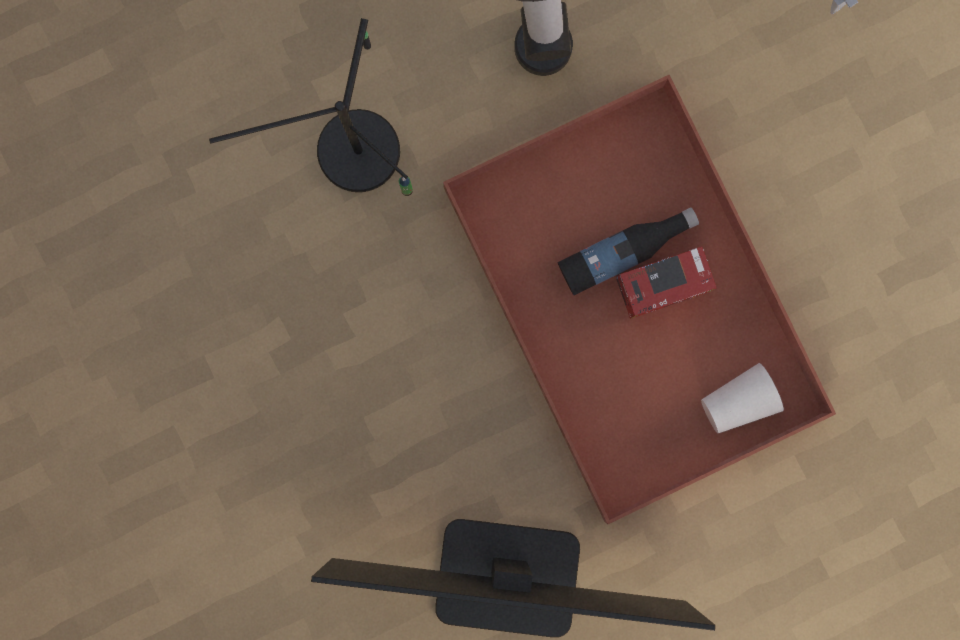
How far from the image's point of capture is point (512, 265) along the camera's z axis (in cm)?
286.1

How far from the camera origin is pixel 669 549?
9.306 feet

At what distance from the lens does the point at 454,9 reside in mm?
2890

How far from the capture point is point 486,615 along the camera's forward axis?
9.250ft

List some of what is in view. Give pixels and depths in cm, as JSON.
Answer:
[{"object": "bottle", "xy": [622, 251], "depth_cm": 279.8}, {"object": "box", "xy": [666, 282], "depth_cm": 277.9}]

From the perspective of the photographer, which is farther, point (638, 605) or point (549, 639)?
point (549, 639)

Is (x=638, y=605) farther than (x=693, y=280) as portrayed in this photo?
No

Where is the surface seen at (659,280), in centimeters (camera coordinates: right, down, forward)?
(28.3, -6.2, 277.9)

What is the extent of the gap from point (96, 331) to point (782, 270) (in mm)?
1118

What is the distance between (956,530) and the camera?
2839mm

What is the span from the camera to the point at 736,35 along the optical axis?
9.476 ft

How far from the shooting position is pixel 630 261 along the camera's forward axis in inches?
110.48

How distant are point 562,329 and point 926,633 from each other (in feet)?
2.497

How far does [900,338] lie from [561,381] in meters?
0.555

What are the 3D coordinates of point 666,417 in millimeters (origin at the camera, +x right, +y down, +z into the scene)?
(301, 158, 2846)

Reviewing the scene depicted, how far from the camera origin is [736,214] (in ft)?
9.169

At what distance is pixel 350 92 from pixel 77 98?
1.911 ft
